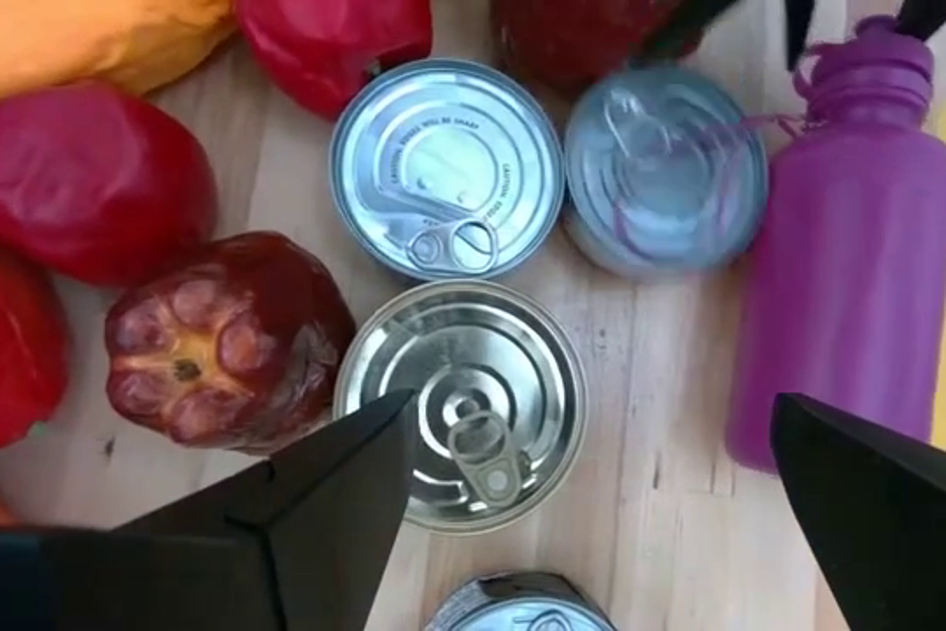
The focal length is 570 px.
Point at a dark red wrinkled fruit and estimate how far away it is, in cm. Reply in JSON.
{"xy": [219, 342], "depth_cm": 14.6}
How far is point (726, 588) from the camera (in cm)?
24.9
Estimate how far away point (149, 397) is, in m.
0.146
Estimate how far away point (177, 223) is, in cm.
18.9
